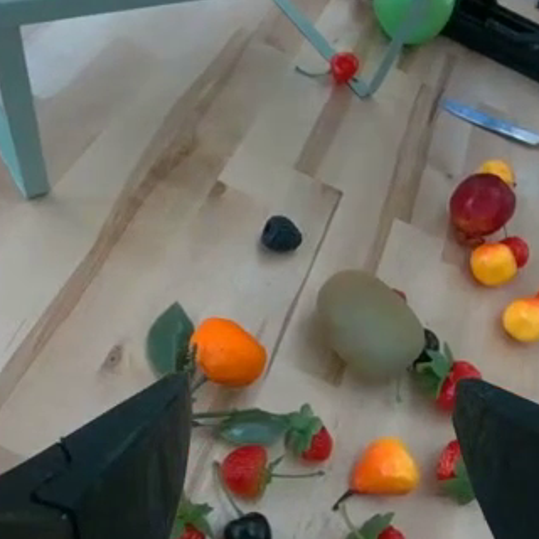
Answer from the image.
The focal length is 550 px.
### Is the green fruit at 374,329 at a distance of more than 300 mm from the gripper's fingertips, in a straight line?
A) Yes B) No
B)

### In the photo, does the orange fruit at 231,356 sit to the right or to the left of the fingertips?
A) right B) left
B)

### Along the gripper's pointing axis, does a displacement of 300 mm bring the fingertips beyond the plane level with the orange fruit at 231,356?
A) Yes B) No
A)

